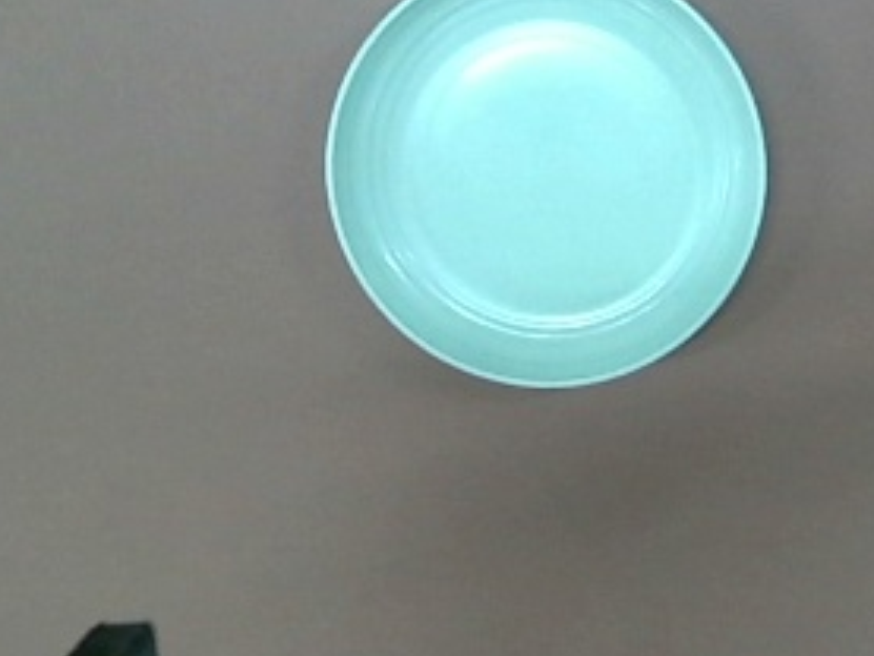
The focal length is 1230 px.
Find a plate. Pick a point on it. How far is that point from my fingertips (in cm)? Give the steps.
Where the fingertips would meet: at (523, 649), depth ≈ 16.4 cm
Plate: at (544, 156), depth ≈ 56.6 cm
Ahead = object depth − fingertip depth = 56.6 − 16.4 = 40.2 cm
Right of the fingertips ≈ -1.5 cm
Down from the fingertips ≈ -7.7 cm
Distance = √(ahead² + right² + down²) = √(40.2² + (-1.5)² + (-7.7)²) = 41.0 cm
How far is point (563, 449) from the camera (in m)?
0.590
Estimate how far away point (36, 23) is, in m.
0.574
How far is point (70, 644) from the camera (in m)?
0.615
